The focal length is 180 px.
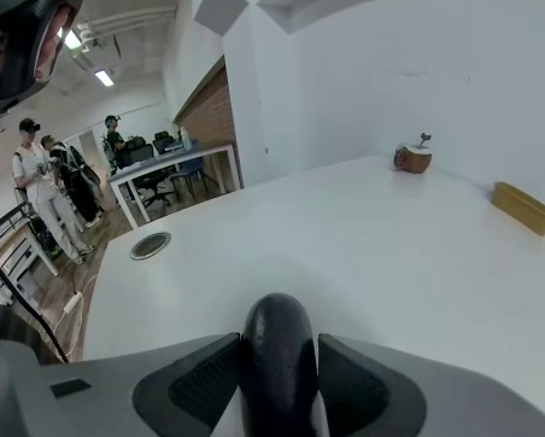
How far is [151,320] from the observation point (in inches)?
5.55

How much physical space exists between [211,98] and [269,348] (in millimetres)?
2760

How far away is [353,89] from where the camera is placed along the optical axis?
60.8 centimetres

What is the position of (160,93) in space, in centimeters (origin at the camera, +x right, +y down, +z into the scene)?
(-348.6, -403.1, 479.0)

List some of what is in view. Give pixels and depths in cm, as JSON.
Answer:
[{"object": "dark eggplant", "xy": [277, 391], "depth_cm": 6.9}]

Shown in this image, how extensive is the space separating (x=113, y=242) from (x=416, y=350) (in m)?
0.46

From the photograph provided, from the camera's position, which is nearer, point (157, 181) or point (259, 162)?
point (259, 162)

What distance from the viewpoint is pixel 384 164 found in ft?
1.67

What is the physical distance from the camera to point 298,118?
93.4 centimetres

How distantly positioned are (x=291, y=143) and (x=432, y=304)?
102.4 centimetres

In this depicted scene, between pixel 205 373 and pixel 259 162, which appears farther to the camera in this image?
pixel 259 162

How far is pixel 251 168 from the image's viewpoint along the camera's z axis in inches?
47.89

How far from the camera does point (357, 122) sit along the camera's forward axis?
25.66 inches

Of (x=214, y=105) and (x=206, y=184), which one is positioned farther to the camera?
(x=206, y=184)

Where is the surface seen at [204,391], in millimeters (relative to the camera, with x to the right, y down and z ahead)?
(-33, 78, 58)

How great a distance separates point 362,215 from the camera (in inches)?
10.29

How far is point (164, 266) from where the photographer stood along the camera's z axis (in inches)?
8.28

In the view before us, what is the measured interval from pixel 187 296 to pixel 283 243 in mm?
127
